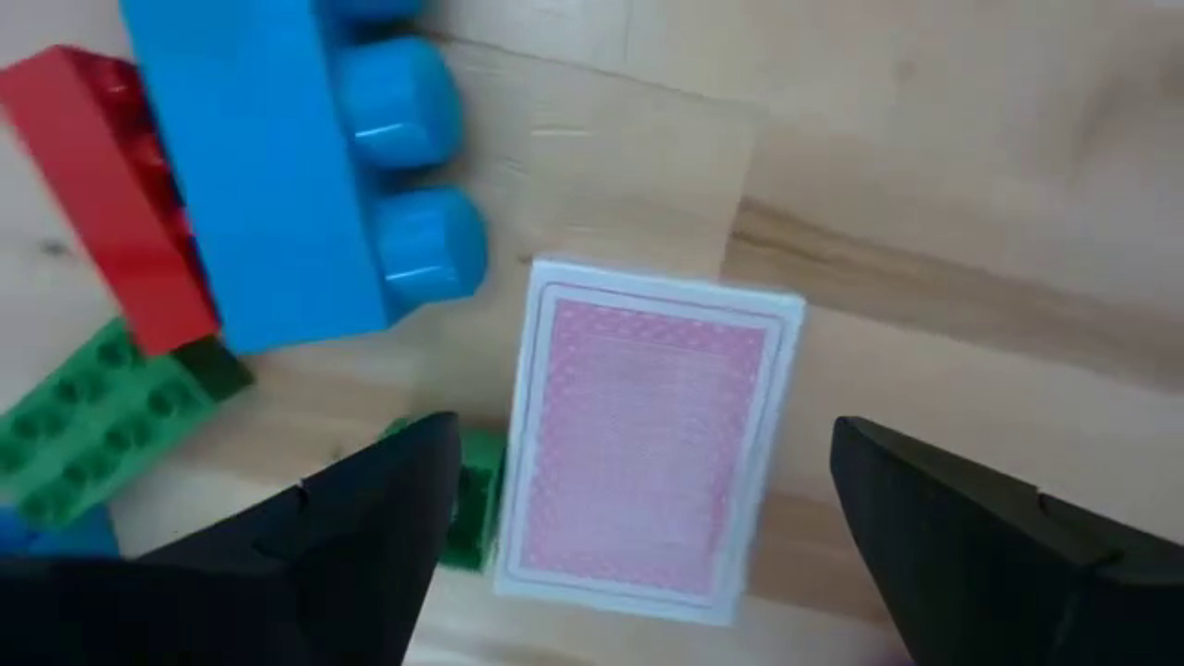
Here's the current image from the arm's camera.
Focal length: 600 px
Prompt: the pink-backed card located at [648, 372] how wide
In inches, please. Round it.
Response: 3 in, roughly.

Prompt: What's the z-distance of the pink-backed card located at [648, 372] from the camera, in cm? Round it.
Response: It's roughly 15 cm from the lens.

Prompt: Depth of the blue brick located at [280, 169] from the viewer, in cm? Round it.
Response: 13 cm from the camera.

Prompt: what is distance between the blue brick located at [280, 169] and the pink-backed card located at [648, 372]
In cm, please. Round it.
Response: Close to 9 cm.

